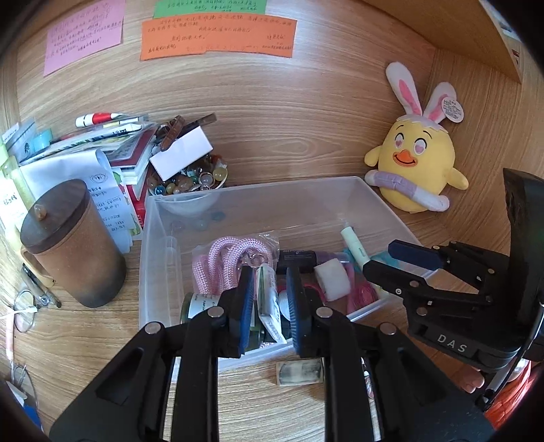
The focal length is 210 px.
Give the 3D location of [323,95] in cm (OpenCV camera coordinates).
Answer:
(8.2, -19.9, 28.4)

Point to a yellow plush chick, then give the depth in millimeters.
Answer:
(418, 163), 267 millimeters

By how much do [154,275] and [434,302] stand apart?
201 millimetres

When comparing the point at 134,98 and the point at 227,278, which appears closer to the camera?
the point at 227,278

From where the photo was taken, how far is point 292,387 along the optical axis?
0.139m

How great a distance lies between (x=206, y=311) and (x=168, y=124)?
0.776 ft

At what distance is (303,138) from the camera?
0.333 metres

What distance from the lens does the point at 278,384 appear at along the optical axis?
0.134 metres

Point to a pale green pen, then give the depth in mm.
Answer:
(354, 245), 233 mm

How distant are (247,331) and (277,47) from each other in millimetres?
317

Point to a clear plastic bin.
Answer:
(146,238)

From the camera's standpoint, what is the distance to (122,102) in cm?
20.0

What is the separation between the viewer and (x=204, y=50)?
0.194 m

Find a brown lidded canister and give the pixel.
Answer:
(75, 245)

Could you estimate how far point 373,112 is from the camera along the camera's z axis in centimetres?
32.5

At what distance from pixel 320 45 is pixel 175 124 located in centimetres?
23.7

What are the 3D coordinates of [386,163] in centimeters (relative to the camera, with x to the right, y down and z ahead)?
(20.5, -10.1, 32.6)

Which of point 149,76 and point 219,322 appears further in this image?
point 149,76

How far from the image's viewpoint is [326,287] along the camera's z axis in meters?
0.192

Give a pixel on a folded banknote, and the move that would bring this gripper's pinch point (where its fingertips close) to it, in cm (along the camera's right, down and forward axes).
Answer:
[299, 372], offset (2.4, 9.5, 1.1)

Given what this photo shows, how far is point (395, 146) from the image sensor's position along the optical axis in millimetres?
303

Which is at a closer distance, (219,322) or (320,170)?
(219,322)

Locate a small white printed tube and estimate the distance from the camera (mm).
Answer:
(269, 306), 112 mm
